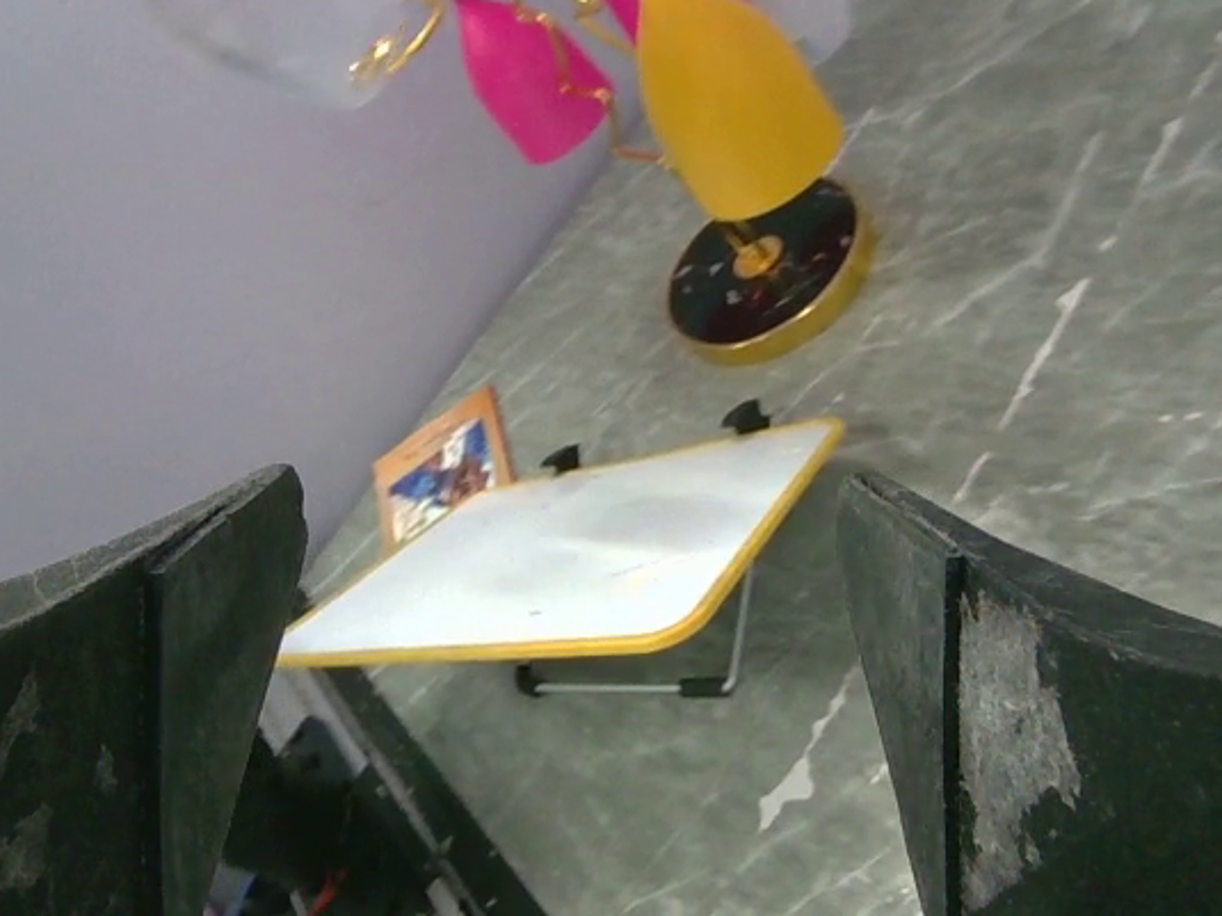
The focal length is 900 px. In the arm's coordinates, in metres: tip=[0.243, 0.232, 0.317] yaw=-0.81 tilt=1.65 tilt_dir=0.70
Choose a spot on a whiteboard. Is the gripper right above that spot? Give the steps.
Whiteboard: at (604, 558)
Spot straight below the gripper: (1100, 902)
Error right in the picture ≈ -0.147 m
Error up in the picture ≈ 0.151 m
Picture right, in the arm's axes = (cos(yaw), sin(yaw)) = (cos(-0.81), sin(-0.81)) = (0.689, -0.724)
Picture up, in the arm's axes = (-sin(yaw), cos(yaw)) = (0.724, 0.689)
Move = error right × picture right + error up × picture up = -0.147 × (0.689, -0.724) + 0.151 × (0.724, 0.689) = (0.008, 0.210) m
New position = tip + move = (0.243, 0.232) + (0.008, 0.210) = (0.251, 0.442) m
Length of the move = √(0.008² + 0.210²) = 0.210 m
Lined up (within 0.02 m)? 0.210 ≥ 0.02, so no
